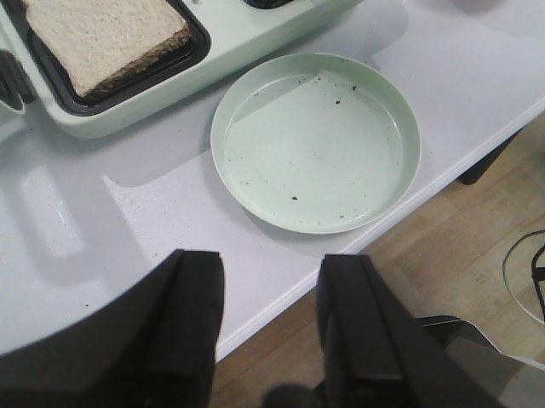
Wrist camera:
nearest to cam (the spot at (x=128, y=344)|the spot at (x=110, y=99)) = the spot at (x=128, y=344)
farther target (the spot at (x=374, y=363), the spot at (x=56, y=143)) = the spot at (x=56, y=143)
the spot at (x=172, y=126) to the spot at (x=56, y=143) dist = 10.5cm
the spot at (x=172, y=126) depth value = 39.6cm
